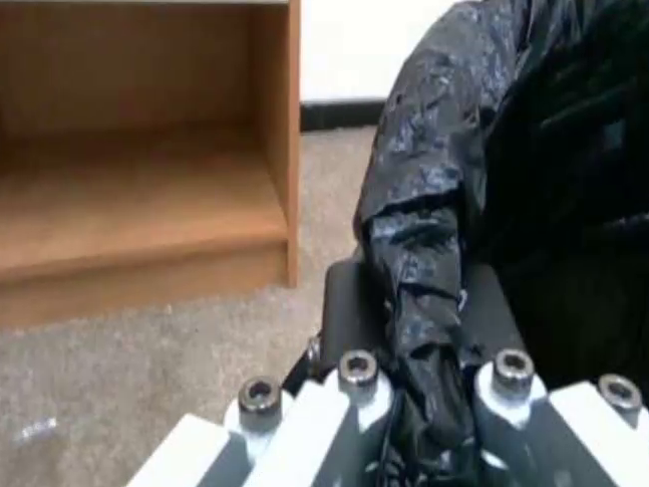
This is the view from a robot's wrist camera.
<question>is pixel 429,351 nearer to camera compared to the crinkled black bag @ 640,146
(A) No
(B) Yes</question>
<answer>B</answer>
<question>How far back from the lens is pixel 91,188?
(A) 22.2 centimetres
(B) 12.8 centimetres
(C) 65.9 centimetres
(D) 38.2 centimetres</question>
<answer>C</answer>
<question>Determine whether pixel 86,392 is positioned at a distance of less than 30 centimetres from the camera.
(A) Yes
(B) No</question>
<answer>B</answer>
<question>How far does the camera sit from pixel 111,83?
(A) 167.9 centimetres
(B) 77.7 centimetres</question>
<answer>B</answer>
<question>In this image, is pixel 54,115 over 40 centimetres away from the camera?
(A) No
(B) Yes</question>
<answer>B</answer>
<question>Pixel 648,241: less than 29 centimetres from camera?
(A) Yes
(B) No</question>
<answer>A</answer>
